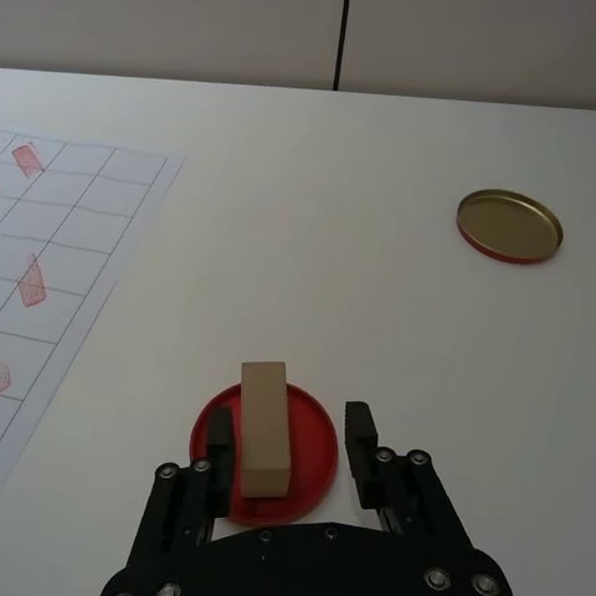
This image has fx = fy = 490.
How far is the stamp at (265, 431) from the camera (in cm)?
19.8
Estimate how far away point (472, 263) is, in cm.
30.1
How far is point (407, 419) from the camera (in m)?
0.238
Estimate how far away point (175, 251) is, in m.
0.297
